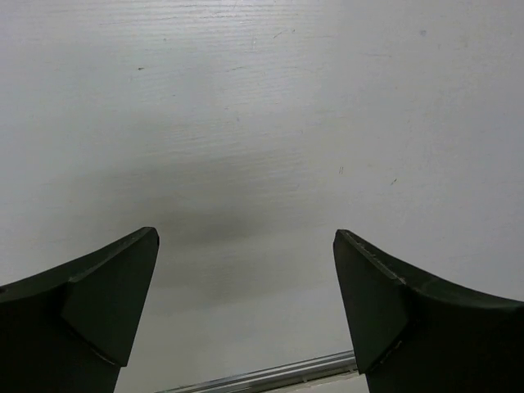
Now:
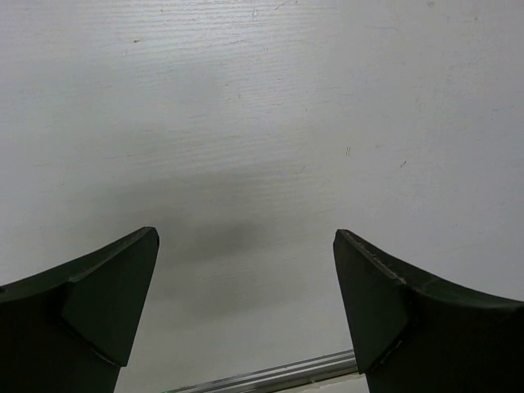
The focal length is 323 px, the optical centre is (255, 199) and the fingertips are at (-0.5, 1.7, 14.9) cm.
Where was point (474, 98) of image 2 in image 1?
[463, 120]
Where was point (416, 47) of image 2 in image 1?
[408, 73]
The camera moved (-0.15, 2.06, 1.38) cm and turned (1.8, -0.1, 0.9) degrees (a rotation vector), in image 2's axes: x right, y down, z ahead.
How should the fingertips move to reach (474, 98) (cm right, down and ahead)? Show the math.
Match in image 1: (463, 120)
Lens distortion: small
Without the rotation = (463, 120) rotated by (-1.8, 0.1, -0.9) degrees = (461, 127)
Parallax in y = 127 - 98 = 29 px
Pixels from centre = 127 - 199 = -72 px
Depth = (focal length * move down - pixels from centre * move ahead) / parallax = (323 * 2.06 - (-72) * 1.38) / 29 = (665.38 - (-99.36)) / 29 = 764.74 / 29 = 26.4 cm
Right of the camera: about 18.2 cm
Down from the camera: about -8.4 cm
Offset = (right, down, depth) - fingertips = (18.2, -8.4, 26.4) - (-0.5, 1.7, 14.9) = (18.7, -10.1, 11.5) cm
Between the fingers? no
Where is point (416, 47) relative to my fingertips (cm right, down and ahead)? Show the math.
Match in image 1: (408, 73)
Lens distortion: small
Without the rotation = (408, 73) rotated by (-1.8, 0.1, -0.9) degrees = (405, 82)
Parallax in y = 82 - 47 = 35 px
Pixels from centre = 82 - 199 = -117 px
Depth = (focal length * move down - pixels from centre * move ahead) / parallax = (323 * 2.06 - (-117) * 1.38) / 35 = (665.38 - (-161.46)) / 35 = 826.84 / 35 = 23.6 cm
Right of the camera: about 11.9 cm
Down from the camera: about -11.3 cm
Offset = (right, down, depth) - fingertips = (11.9, -11.3, 23.6) - (-0.5, 1.7, 14.9) = (12.4, -13.0, 8.7) cm
Between the fingers? no
